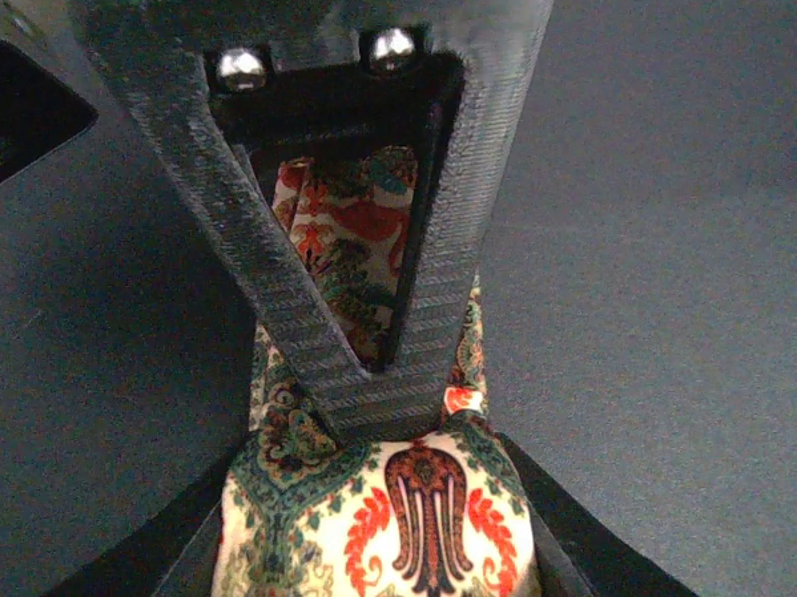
What's the distance from the claw tips to the small coil at pixel (385, 517)? Use a full sentence.
Answer:
The gap between the jaw tips and the small coil at pixel (385, 517) is about 1.1 inches.
